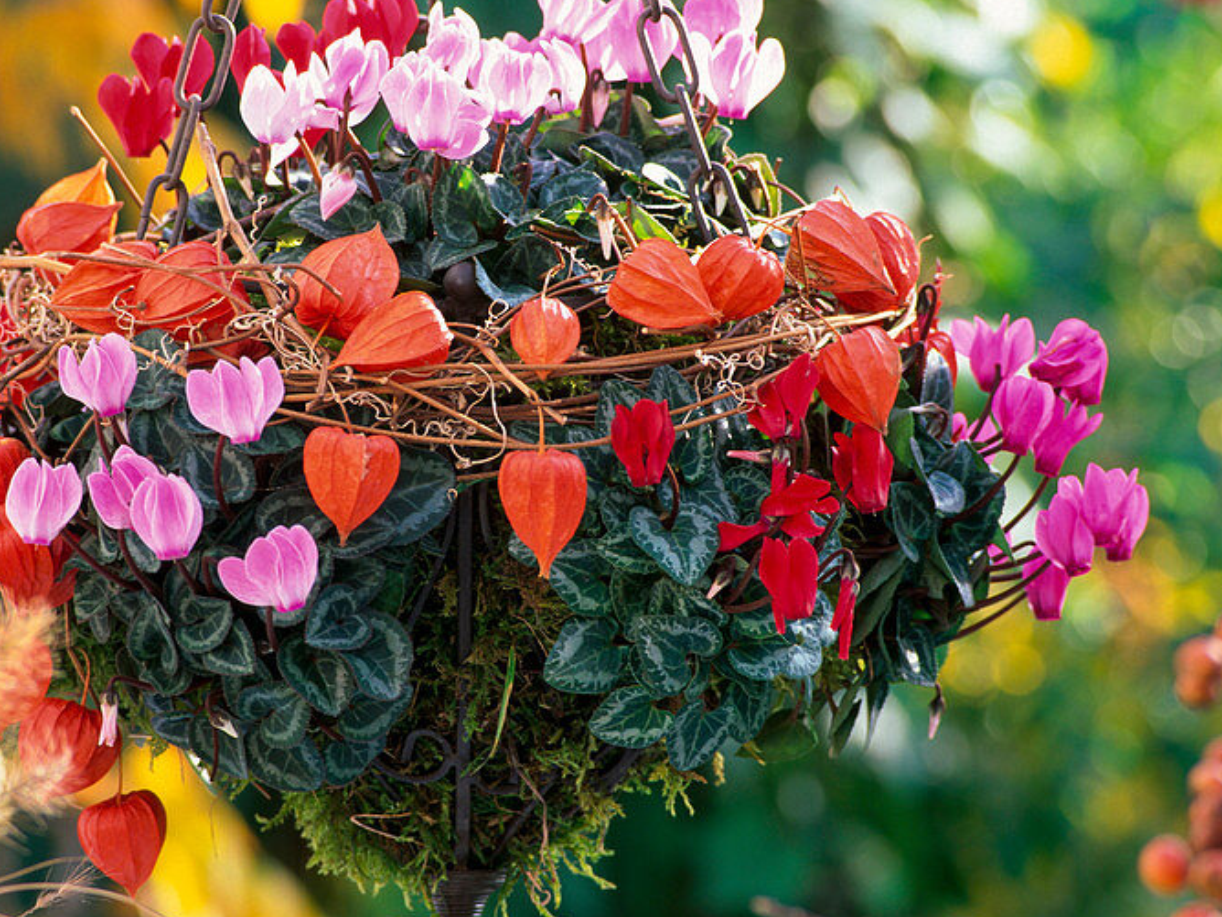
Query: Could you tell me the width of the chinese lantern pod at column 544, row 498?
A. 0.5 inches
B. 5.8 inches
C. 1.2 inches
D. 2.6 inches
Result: C. 1.2 inches
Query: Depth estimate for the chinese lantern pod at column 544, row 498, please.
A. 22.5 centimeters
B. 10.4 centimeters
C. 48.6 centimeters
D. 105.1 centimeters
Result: D. 105.1 centimeters
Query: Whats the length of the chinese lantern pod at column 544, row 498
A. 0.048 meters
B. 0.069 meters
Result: A. 0.048 meters
